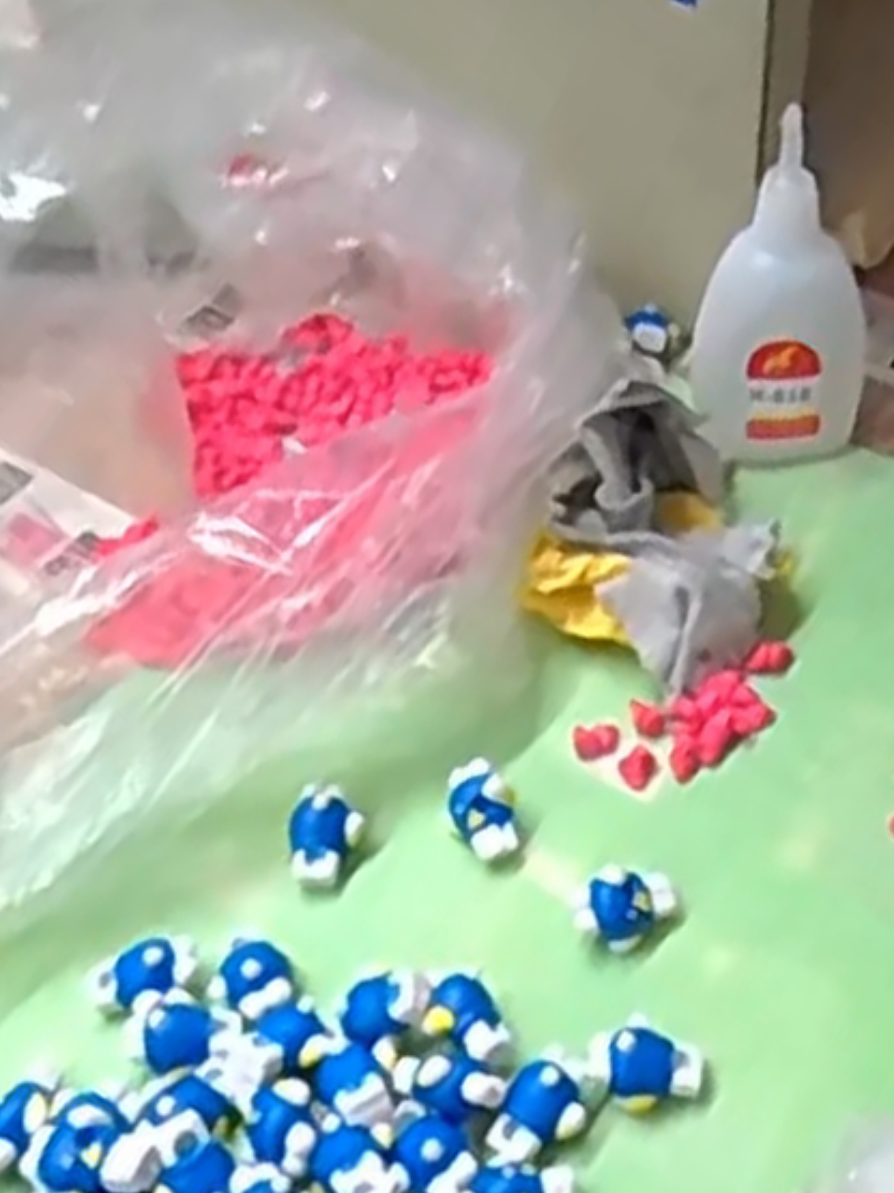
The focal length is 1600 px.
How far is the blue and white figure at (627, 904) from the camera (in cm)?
33.5
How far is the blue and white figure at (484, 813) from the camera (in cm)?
35.2
